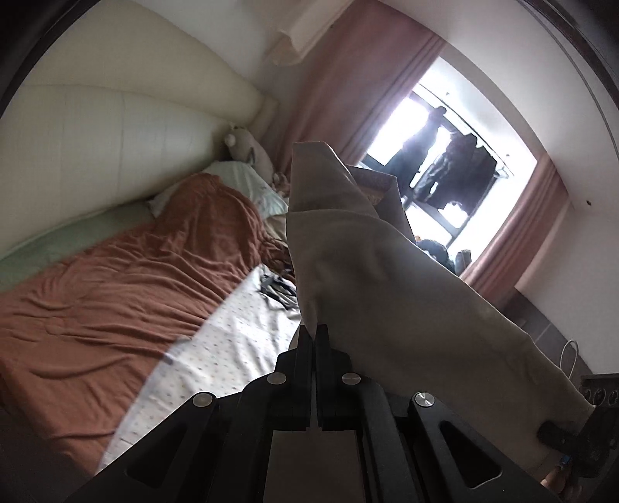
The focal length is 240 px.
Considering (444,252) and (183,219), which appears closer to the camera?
(183,219)

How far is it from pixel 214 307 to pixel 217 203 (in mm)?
441

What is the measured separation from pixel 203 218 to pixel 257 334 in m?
0.465

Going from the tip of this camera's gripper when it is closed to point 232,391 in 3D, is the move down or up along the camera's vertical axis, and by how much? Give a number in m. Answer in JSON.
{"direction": "down", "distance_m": 0.226}

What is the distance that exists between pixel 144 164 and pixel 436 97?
246.7 cm

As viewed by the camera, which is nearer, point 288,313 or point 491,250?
point 288,313

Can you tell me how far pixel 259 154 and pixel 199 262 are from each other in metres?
0.774

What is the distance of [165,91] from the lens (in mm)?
513

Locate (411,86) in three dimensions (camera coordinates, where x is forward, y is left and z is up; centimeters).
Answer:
(118.8, -70.8, 127.9)

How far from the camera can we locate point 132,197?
2.136 feet

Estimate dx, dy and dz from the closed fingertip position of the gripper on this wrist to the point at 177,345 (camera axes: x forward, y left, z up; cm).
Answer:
(31.8, 29.3, -13.4)

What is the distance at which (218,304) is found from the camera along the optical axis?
634 mm

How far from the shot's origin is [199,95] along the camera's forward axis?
694mm

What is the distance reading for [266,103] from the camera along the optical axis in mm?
1321

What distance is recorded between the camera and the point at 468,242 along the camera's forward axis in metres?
2.281

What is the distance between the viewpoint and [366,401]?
64 mm

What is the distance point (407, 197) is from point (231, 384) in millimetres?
2615

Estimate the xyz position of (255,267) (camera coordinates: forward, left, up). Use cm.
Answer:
(89.1, 20.8, 0.5)

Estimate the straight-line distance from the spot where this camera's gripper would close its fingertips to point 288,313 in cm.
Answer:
67.6

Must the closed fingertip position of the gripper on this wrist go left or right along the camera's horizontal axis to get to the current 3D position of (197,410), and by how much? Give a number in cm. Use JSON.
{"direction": "left", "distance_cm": 3.5}

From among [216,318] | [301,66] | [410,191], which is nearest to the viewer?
[216,318]

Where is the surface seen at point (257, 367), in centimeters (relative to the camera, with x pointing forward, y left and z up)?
(53.5, 13.0, -23.9)

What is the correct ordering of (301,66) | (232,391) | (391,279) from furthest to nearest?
(301,66)
(232,391)
(391,279)

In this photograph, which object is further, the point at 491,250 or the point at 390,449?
the point at 491,250

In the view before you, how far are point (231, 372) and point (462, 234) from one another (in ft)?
9.553

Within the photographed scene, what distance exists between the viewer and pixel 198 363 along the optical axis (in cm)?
44.7

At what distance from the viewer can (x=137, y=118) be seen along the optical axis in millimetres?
471
